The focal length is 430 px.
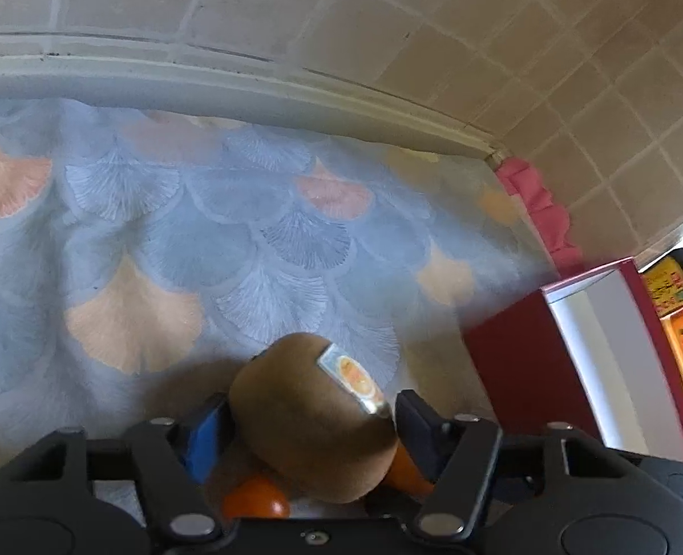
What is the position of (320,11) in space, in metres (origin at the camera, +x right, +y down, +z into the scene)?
(-0.010, -0.166, 0.227)

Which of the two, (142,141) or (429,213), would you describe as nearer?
(142,141)

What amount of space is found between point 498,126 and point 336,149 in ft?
0.79

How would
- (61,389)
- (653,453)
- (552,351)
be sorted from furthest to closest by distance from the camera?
(653,453), (552,351), (61,389)

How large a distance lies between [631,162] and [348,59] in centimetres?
29.8

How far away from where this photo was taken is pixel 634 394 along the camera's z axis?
13.73 inches

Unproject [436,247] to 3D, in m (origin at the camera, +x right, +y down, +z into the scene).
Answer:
(0.067, -0.022, 0.295)

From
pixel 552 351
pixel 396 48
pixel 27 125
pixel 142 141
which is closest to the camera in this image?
pixel 27 125

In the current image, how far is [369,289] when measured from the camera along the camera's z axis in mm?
235

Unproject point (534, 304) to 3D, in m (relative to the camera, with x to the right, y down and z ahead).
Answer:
(0.109, 0.014, 0.223)

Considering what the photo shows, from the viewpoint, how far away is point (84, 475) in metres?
0.07

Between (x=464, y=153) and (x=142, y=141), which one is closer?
(x=142, y=141)

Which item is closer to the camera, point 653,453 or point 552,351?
point 552,351

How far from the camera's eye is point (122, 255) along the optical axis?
158mm

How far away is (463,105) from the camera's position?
0.37 m

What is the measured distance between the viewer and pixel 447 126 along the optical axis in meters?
0.39

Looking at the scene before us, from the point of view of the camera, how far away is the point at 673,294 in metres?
0.49

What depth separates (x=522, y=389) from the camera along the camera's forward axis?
23.3cm

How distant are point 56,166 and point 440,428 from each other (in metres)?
0.18

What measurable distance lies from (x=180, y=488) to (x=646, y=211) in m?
0.44

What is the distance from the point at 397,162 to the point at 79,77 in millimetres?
238

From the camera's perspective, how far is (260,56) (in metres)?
0.24

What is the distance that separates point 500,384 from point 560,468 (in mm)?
184
